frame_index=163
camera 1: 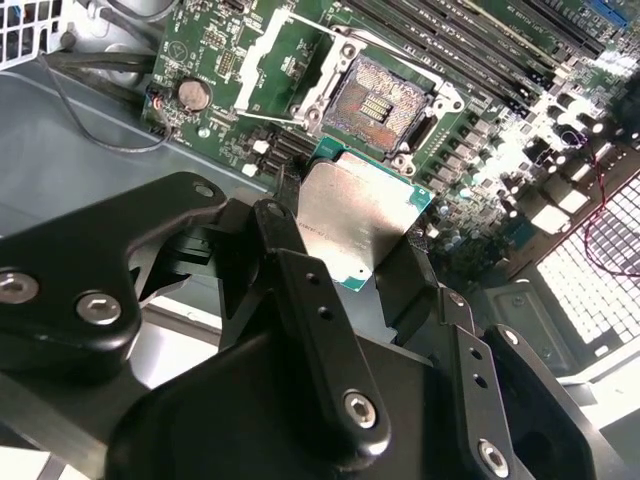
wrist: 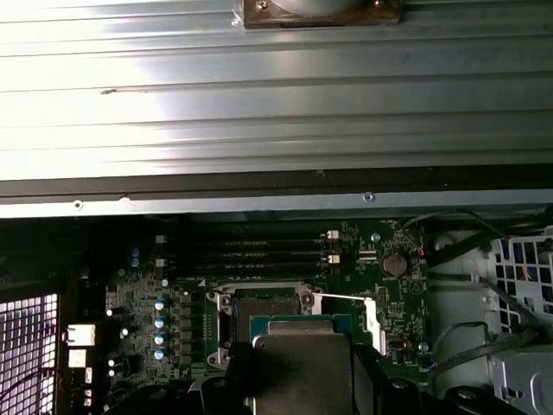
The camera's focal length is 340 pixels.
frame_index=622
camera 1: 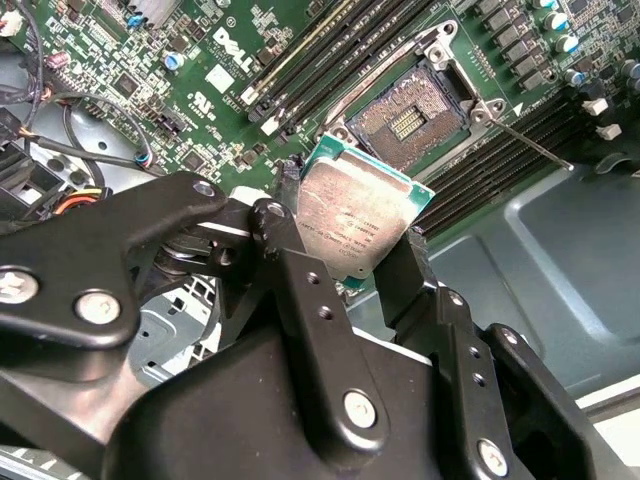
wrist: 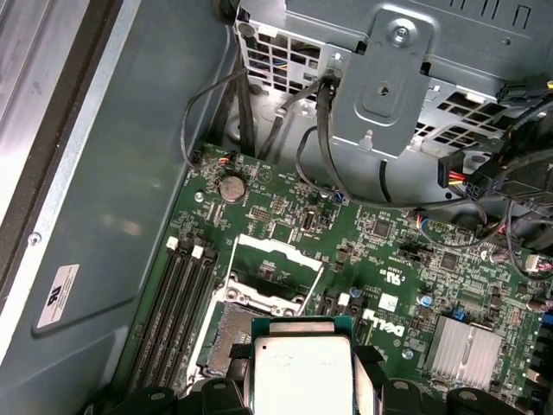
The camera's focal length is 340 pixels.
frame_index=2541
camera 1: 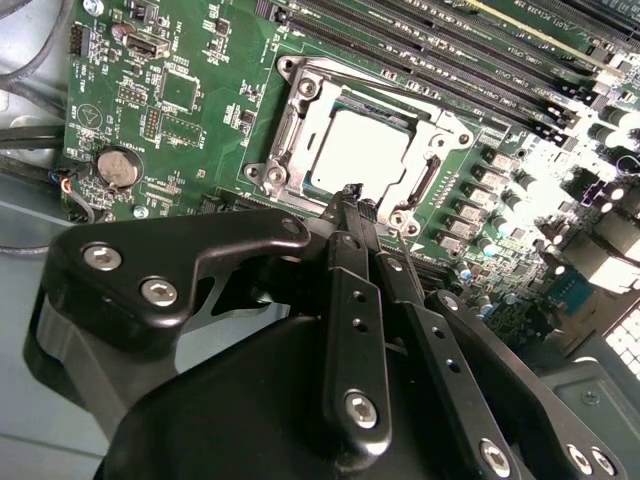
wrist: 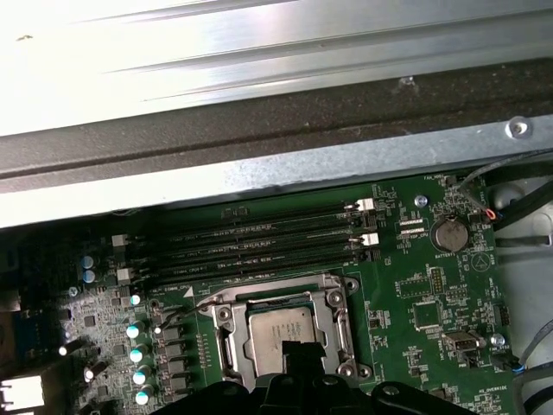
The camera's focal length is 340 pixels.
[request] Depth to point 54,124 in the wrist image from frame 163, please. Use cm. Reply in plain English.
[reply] Point 54,124 in the wrist image from frame 163 lies at roughly 35.2 centimeters from the camera.
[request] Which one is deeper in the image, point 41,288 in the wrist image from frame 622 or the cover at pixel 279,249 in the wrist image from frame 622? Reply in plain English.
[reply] In terms of distance to the camera, between the cover at pixel 279,249 in the wrist image from frame 622 and point 41,288 in the wrist image from frame 622 the larger belongs to the cover at pixel 279,249 in the wrist image from frame 622.
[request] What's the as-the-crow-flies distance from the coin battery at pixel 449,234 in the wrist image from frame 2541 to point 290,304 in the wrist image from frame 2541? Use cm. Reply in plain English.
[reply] From the coin battery at pixel 449,234 in the wrist image from frame 2541 to point 290,304 in the wrist image from frame 2541 it is 10.8 centimeters.
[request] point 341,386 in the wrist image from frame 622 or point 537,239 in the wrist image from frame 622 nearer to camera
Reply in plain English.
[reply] For point 341,386 in the wrist image from frame 622 versus point 537,239 in the wrist image from frame 622, closer to the camera is point 341,386 in the wrist image from frame 622.
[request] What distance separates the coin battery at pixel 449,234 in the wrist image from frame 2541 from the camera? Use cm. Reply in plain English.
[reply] The camera is separated from the coin battery at pixel 449,234 in the wrist image from frame 2541 by 21.2 centimeters.
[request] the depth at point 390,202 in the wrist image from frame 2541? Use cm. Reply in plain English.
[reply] The range from the camera to point 390,202 in the wrist image from frame 2541 is 21.8 centimeters.
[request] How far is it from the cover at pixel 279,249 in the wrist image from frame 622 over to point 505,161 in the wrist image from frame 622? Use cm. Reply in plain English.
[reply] From the cover at pixel 279,249 in the wrist image from frame 622 to point 505,161 in the wrist image from frame 622 it is 16.1 centimeters.
